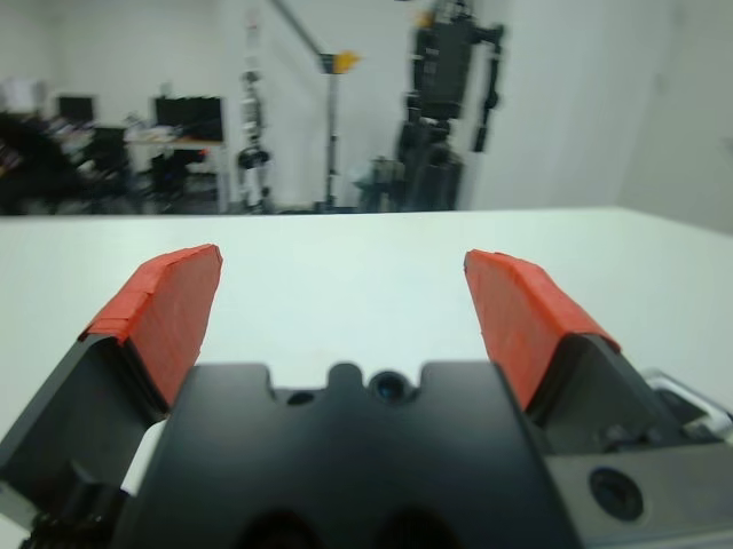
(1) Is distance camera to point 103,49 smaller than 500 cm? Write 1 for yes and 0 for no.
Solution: 1
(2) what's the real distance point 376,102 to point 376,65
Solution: 248 mm
